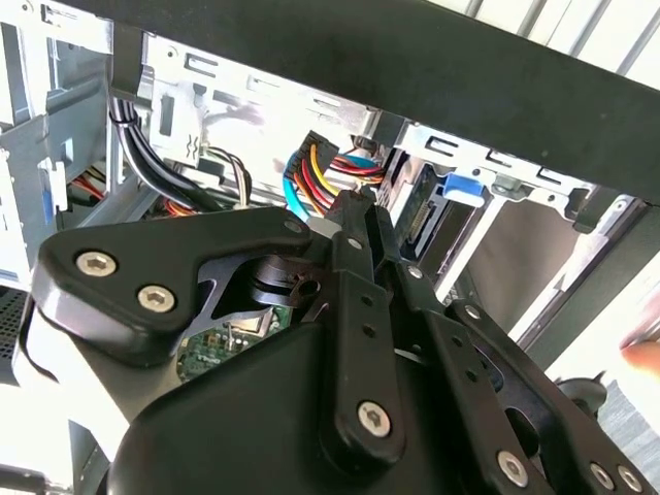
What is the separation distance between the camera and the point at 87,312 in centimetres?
6.7

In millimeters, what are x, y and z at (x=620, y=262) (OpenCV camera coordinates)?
(124, 7, 172)

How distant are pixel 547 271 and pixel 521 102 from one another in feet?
0.39

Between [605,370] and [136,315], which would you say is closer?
[136,315]

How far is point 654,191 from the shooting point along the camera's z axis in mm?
154

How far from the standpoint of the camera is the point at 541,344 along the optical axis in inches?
7.94

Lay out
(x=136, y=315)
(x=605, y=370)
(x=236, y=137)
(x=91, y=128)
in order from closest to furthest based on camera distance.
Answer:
(x=136, y=315)
(x=91, y=128)
(x=236, y=137)
(x=605, y=370)

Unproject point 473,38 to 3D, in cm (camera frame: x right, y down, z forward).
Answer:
(4.6, -6.5, 12.8)

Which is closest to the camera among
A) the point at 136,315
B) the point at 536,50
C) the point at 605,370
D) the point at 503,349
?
the point at 136,315

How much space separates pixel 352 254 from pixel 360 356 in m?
0.04

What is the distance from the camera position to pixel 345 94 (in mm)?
140

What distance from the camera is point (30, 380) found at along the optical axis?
0.266 feet

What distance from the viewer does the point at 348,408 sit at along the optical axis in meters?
0.07

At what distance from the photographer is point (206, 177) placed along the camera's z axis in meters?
0.34

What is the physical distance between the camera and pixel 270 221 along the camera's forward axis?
0.367ft

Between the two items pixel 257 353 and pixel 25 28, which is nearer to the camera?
pixel 257 353

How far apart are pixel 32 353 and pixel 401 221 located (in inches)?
6.19

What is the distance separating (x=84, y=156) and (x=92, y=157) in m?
0.01

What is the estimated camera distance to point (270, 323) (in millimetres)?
416

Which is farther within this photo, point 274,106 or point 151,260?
point 274,106

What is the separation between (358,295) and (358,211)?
58 millimetres

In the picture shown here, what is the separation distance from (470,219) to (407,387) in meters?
0.12

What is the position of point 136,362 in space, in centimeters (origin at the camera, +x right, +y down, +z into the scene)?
(-3.3, 2.0, 7.0)
